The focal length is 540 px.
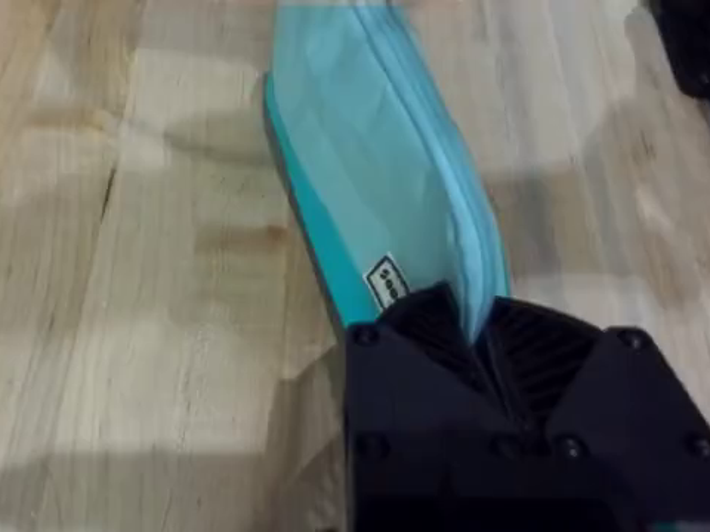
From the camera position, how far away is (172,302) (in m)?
0.250

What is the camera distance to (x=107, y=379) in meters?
0.228

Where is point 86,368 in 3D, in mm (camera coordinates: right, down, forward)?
(-116, 44, 228)

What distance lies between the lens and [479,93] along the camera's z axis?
36.5 cm

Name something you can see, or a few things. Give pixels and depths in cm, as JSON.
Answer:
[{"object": "bag", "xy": [374, 163], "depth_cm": 21.7}]

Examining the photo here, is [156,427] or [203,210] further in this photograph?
[203,210]

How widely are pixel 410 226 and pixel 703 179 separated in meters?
0.286

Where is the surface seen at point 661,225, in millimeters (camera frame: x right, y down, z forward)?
(198, -26, 356)

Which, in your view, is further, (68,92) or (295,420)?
(68,92)

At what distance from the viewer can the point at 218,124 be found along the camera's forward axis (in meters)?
0.300

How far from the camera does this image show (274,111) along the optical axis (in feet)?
0.980

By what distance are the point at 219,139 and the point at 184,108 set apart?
1.09 inches

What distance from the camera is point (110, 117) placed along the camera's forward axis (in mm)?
284

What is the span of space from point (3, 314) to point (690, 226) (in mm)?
398

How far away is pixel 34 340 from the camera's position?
0.227 metres

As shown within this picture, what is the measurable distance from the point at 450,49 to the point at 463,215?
230 mm

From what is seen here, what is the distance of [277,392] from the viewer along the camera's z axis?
0.245 m

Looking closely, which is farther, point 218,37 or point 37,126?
point 218,37
